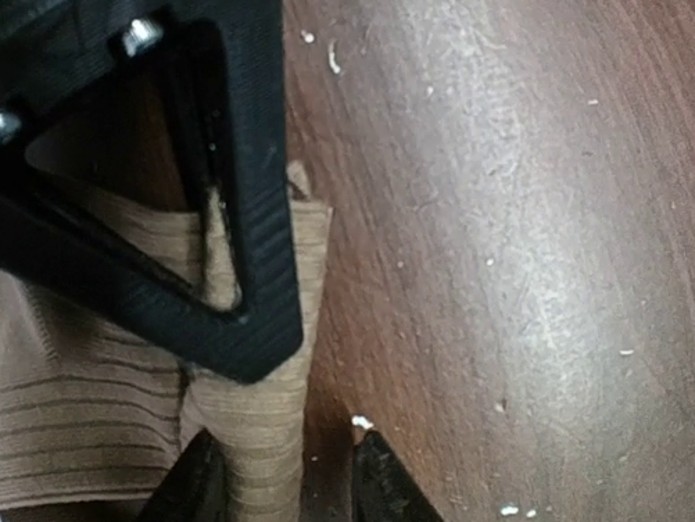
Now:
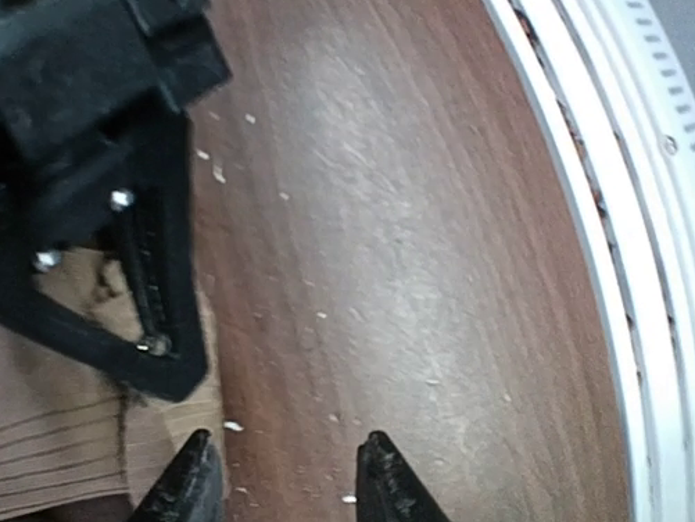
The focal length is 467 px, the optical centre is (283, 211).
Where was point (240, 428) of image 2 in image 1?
[370, 424]
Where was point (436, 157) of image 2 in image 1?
[622, 39]
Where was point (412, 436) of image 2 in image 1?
[594, 427]
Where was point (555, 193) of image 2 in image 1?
out of view
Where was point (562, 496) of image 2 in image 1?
out of view
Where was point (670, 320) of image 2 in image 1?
out of view
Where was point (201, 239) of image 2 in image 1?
[314, 156]
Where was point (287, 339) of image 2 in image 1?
[441, 298]
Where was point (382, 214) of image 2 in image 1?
[564, 115]
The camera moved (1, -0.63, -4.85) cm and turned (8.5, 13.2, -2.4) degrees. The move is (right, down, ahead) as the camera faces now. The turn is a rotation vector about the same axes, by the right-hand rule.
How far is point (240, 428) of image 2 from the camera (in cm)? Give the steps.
Same point in image 1: (370, 424)
Lens distortion: too large to triangulate
Depth by eye ~ 14.5 cm
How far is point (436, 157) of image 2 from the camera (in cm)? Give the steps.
Same point in image 1: (622, 39)
Lens distortion: too large to triangulate
Depth by eye ~ 17.0 cm
